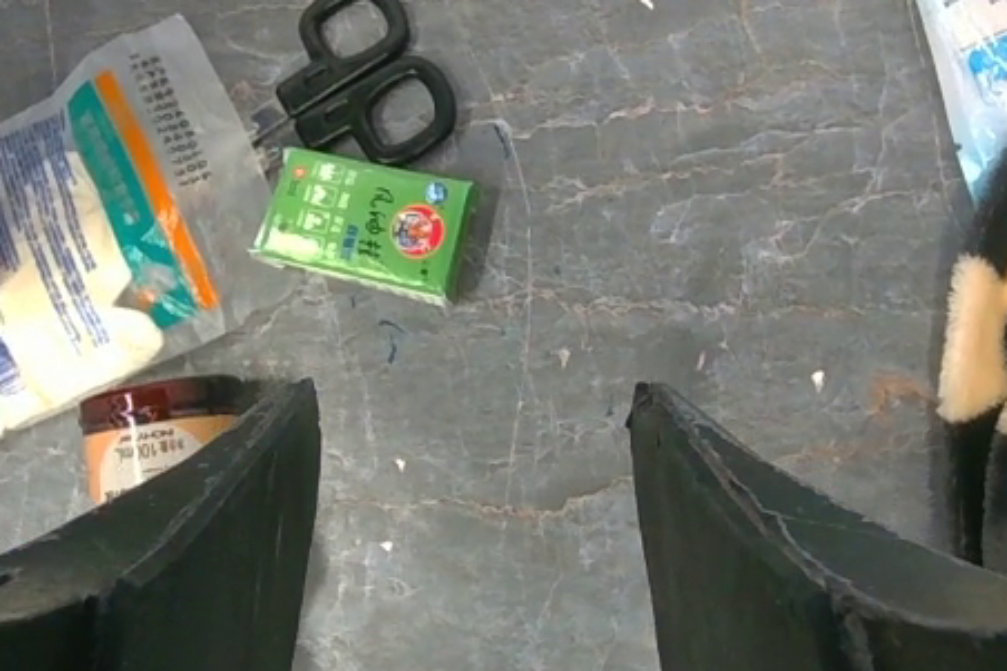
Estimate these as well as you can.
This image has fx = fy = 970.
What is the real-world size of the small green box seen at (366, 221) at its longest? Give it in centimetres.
5.7
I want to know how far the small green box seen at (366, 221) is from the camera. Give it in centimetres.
27.5
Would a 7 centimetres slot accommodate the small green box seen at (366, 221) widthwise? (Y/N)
Y
